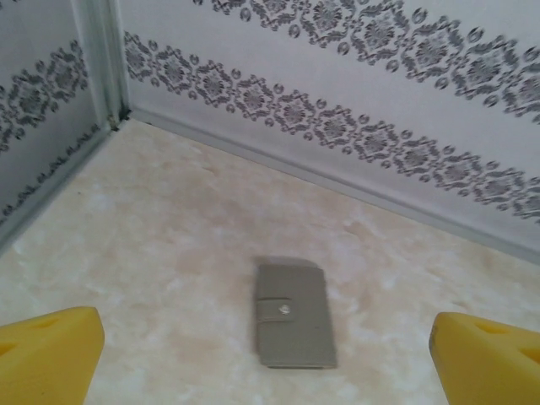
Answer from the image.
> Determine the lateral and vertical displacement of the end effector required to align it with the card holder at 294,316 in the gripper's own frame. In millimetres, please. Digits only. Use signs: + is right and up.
(28, -176)
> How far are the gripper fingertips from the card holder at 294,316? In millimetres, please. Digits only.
255
